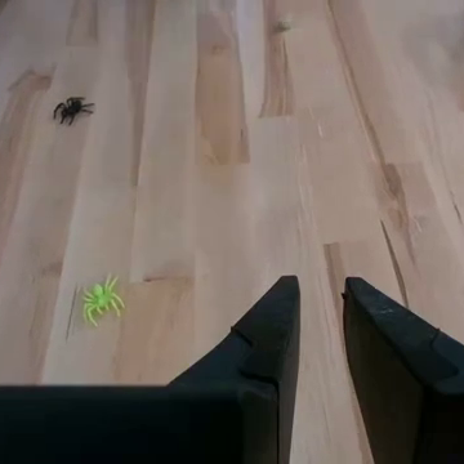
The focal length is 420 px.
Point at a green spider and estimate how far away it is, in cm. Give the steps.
Position in the image: (102, 298)
Edge pixels: (83, 308), (118, 294)
Apparent span = √((118 - 83)² + (308 - 294)²) = 38 px
Actual span ≈ 2.3 cm
Distance from the camera = focal length × actual span / apparent span = 420 × 2.3 / 38 = 25.4 cm
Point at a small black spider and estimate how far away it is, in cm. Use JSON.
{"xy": [74, 107], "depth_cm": 36.5}
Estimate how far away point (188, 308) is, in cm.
26.4
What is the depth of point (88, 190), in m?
0.315
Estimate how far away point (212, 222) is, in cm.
29.8
